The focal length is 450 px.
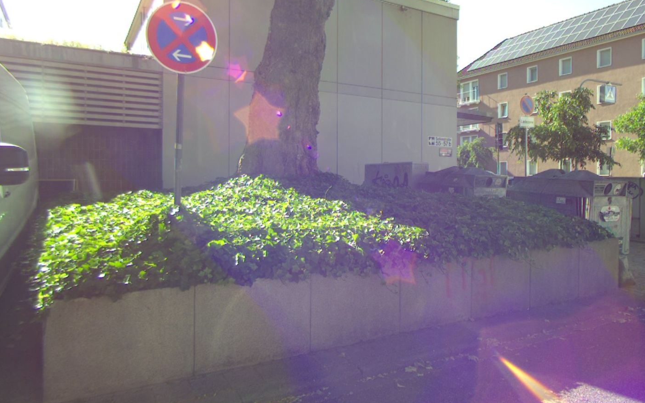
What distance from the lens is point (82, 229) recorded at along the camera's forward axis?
4304 millimetres

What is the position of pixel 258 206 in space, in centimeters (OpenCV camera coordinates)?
(-73, 5, 529)

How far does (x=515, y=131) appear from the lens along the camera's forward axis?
19289mm

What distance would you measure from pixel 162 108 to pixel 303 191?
616 centimetres

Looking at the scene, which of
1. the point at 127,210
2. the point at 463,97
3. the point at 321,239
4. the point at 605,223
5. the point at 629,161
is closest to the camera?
the point at 321,239

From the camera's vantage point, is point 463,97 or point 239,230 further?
point 463,97

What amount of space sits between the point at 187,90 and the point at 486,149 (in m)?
36.8

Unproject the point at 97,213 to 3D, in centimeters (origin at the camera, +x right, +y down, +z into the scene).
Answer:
(-235, 12, 487)

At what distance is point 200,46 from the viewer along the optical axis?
4101 millimetres

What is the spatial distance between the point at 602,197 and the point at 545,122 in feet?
41.7

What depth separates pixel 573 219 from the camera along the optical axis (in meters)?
6.03

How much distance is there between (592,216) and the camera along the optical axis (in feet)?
23.2

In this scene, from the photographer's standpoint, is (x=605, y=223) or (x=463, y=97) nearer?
(x=605, y=223)

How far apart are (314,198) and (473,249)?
77.0 inches

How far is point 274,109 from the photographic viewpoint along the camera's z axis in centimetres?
764

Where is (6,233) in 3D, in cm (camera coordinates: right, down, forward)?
(-328, 32, 489)

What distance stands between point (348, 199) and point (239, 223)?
2.08m

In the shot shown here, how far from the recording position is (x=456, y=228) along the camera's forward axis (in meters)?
5.05

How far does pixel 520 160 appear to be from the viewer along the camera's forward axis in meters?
41.9

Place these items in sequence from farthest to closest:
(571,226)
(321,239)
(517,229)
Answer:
(571,226)
(517,229)
(321,239)

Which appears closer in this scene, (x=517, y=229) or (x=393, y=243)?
(x=393, y=243)

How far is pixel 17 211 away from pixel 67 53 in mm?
5685

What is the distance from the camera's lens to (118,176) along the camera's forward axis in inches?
464
